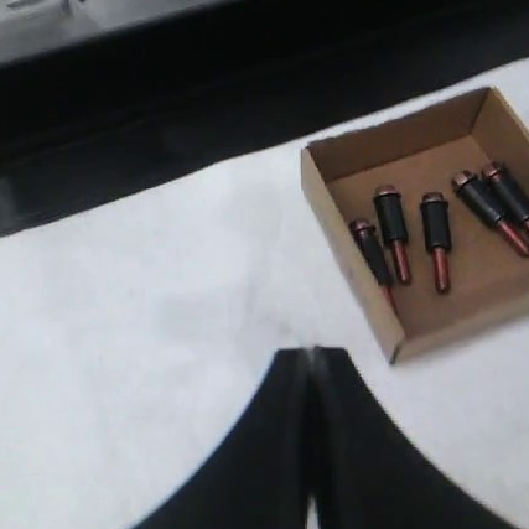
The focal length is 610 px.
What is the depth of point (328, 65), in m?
0.524
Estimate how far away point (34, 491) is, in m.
0.356
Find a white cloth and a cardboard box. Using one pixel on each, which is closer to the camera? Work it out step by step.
White cloth: at (88, 349), depth ≈ 39.7 cm
Cardboard box: at (416, 151), depth ≈ 46.6 cm
Depths: 39.7 < 46.6
Closer to the camera: white cloth
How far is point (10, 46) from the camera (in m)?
0.460
